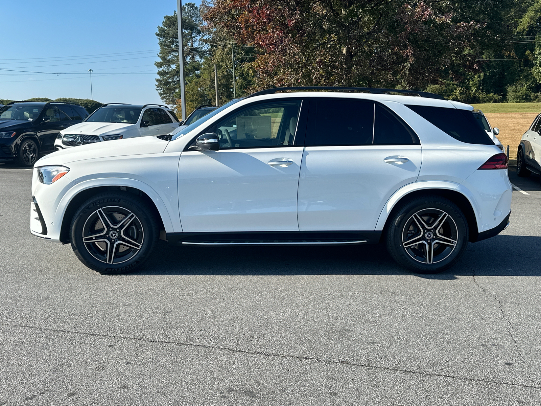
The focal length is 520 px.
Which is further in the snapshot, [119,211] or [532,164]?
[532,164]

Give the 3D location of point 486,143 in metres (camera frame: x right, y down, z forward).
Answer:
(2.29, -0.63, 5.51)

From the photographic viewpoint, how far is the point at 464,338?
12.8 feet

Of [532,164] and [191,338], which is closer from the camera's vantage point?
[191,338]

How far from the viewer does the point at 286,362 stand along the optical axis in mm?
3504

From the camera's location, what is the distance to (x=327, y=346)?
375 cm

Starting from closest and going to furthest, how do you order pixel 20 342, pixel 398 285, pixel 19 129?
pixel 20 342
pixel 398 285
pixel 19 129

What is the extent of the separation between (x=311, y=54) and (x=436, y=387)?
1192 cm

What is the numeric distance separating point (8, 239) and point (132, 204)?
266 centimetres

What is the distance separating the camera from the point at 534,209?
9.39 meters

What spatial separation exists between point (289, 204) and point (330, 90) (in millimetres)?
1388

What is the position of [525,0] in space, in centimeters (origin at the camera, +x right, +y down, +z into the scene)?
(2510, -1988, 5103)

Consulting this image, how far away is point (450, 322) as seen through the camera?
4.18 m

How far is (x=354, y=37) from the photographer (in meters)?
13.7

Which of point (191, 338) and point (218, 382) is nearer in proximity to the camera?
point (218, 382)

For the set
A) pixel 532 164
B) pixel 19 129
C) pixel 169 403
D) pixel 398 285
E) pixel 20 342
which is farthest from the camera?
pixel 19 129

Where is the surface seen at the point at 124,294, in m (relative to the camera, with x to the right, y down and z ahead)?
(-1.36, 0.85, 4.84)

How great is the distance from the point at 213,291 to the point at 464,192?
9.00ft

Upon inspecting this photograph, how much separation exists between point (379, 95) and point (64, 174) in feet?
11.1

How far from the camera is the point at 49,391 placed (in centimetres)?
312

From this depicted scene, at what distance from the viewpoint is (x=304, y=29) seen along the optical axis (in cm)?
1329

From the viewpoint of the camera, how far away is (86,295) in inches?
188

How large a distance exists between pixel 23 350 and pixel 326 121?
3.48 metres
